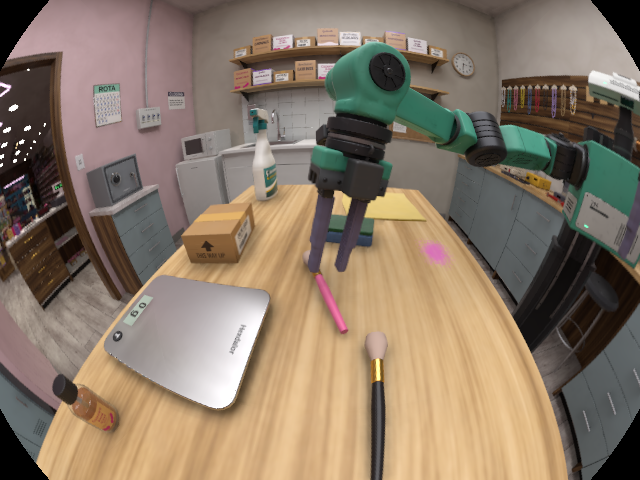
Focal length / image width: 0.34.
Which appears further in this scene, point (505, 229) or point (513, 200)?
point (505, 229)

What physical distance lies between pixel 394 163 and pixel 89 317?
3499 mm

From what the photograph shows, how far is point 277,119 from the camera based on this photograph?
6.829 feet

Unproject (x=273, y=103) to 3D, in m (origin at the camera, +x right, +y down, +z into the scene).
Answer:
(-0.516, -1.516, 2.057)

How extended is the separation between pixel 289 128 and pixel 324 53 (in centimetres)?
94.6

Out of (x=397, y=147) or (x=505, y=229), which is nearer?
(x=505, y=229)

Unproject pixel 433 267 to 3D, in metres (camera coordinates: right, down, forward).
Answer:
(0.197, 0.048, 0.341)

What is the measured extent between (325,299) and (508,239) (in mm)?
1835

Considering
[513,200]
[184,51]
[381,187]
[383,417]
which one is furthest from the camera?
[184,51]

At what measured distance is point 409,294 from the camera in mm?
290

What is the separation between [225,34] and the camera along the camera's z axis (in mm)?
1583

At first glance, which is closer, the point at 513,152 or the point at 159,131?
the point at 513,152

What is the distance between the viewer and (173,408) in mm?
140

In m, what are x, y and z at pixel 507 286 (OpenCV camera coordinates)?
(1.506, 0.374, 1.266)

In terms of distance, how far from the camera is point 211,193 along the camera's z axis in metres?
2.07

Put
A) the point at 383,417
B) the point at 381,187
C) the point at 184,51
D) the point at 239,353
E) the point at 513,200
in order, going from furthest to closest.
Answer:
the point at 184,51
the point at 513,200
the point at 381,187
the point at 239,353
the point at 383,417

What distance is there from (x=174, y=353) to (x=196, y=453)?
114mm

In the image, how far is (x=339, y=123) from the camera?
7.19 inches

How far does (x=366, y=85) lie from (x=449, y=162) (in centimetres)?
261.5

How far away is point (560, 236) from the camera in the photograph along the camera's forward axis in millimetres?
381

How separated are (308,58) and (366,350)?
8.458 ft

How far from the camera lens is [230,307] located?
251 millimetres

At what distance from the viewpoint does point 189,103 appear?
199.6 cm
